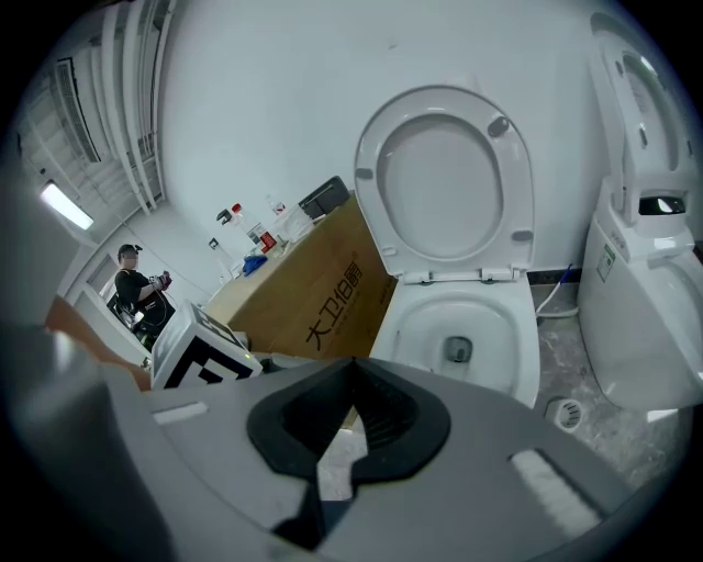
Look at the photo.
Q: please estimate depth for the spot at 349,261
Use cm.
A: approx. 61.6 cm
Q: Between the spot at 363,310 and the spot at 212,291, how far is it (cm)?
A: approx. 321.1 cm
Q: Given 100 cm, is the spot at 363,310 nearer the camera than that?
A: yep
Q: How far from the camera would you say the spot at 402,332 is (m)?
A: approx. 0.435 m
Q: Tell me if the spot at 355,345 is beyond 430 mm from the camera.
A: yep
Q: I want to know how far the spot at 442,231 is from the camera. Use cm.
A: approx. 33.1 cm
